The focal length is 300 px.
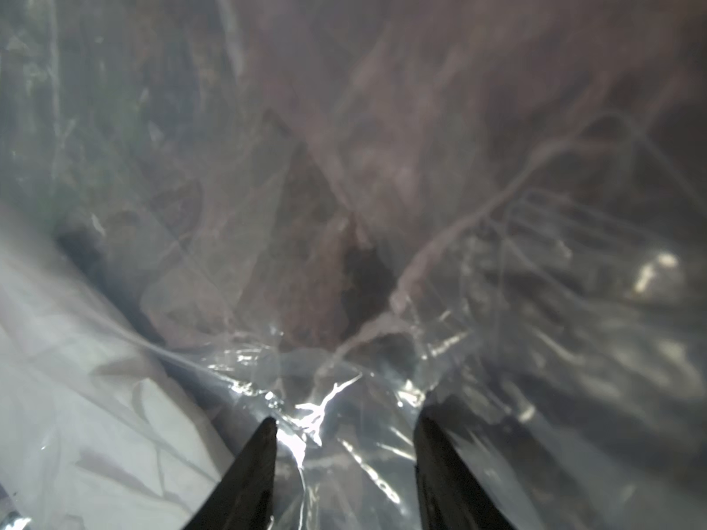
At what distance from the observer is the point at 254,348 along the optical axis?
11.1 centimetres

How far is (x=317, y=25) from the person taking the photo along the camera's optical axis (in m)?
0.067

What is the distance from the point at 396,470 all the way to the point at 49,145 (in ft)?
0.605

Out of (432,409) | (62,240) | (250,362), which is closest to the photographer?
(432,409)

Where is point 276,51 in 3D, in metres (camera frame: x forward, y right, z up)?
(0.073, -0.019, 0.049)

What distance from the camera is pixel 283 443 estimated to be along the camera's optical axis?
0.396 feet

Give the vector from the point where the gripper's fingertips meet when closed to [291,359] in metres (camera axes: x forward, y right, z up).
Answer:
(0.010, -0.020, 0.020)

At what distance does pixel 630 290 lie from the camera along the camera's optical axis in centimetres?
6.0

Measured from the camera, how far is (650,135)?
0.052 m

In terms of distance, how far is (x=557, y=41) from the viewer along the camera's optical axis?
5.3cm

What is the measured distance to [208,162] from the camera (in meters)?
0.092

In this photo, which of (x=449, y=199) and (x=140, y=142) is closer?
(x=449, y=199)

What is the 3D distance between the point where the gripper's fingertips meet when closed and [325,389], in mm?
15

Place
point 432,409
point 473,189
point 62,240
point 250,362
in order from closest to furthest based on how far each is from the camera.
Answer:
1. point 473,189
2. point 432,409
3. point 250,362
4. point 62,240

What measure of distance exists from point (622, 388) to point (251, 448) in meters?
0.089

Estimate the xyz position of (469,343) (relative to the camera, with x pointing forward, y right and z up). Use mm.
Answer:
(77, 29, -19)

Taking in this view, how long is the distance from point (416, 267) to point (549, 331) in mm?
32

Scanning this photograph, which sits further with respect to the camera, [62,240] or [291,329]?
[62,240]

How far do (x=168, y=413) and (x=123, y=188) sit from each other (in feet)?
0.307

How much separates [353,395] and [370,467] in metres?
0.028

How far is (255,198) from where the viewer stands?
0.294 ft

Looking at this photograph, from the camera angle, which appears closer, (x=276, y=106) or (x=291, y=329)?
(x=276, y=106)

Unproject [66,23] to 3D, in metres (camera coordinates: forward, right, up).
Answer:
(0.097, -0.097, 0.076)

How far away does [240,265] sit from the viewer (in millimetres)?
101

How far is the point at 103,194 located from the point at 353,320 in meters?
0.116

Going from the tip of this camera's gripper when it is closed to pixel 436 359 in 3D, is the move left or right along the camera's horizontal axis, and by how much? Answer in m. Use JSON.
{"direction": "right", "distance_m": 0.025}

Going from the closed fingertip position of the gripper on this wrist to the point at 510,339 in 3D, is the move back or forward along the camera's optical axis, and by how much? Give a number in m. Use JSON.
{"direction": "back", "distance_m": 0.022}
